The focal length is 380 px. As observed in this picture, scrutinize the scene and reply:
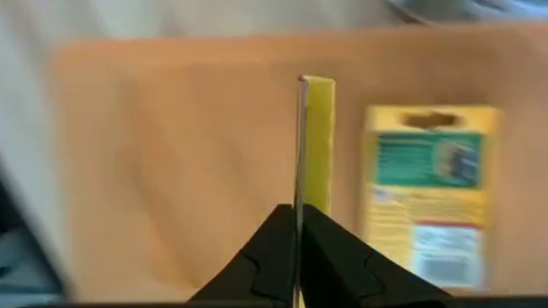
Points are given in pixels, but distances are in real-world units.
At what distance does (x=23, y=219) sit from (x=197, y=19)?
0.214 m

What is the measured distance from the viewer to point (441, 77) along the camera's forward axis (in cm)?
22.8

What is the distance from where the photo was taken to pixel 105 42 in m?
0.263

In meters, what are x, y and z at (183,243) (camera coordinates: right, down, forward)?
(-0.067, 0.066, 0.278)

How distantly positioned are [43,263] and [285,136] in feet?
0.746

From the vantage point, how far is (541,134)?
224 mm

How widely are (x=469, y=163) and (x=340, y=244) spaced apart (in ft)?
0.583

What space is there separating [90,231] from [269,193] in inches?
5.80

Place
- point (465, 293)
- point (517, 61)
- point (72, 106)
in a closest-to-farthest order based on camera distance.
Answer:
point (517, 61)
point (465, 293)
point (72, 106)

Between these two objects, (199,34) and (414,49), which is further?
(199,34)

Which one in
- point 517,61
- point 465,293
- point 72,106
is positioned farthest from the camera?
point 72,106

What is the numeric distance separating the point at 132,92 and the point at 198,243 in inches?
4.63

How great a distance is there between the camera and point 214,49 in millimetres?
250

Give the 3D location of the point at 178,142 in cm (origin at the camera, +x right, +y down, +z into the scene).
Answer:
(-6.7, -0.8, 26.5)

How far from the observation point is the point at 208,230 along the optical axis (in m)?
0.272

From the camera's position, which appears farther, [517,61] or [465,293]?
[465,293]

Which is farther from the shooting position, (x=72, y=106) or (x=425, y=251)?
(x=72, y=106)

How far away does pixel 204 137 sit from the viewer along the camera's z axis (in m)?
0.261

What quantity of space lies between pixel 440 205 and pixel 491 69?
0.084 meters

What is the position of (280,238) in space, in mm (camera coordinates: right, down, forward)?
(1, 18, 82)

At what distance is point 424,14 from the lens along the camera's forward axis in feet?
0.736

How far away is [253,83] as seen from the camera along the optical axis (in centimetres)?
24.9

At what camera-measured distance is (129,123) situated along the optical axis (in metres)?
0.269
